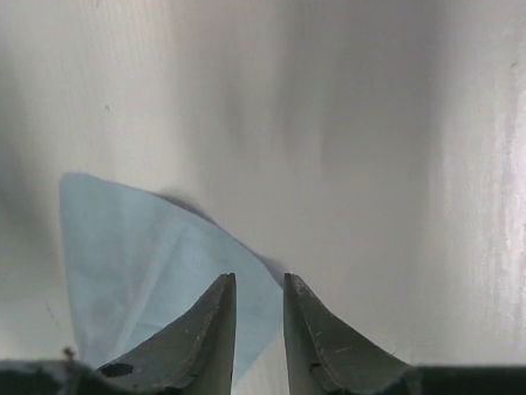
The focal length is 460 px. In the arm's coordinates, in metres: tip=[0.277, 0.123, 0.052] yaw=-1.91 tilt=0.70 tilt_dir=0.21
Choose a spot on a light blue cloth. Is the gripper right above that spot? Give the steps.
Light blue cloth: at (143, 257)
Spot straight below the gripper: (294, 236)
Gap right in the picture ~ -0.075 m
Gap up in the picture ~ -0.019 m
Picture right, in the arm's axes = (cos(yaw), sin(yaw)) = (cos(-1.91), sin(-1.91)) = (-0.333, -0.943)
Picture up, in the arm's axes = (-sin(yaw), cos(yaw)) = (0.943, -0.333)
Move = gap right * picture right + gap up * picture up = -0.075 * (-0.333, -0.943) + (-0.019) * (0.943, -0.333) = (0.007, 0.077) m
Goal = tip + move = (0.277, 0.123) + (0.007, 0.077) = (0.284, 0.200) m
Distance to move = sqrt(0.007**2 + 0.077**2) = 0.077 m
Lined up (within 0.02 m)? 0.077 >= 0.02, so no
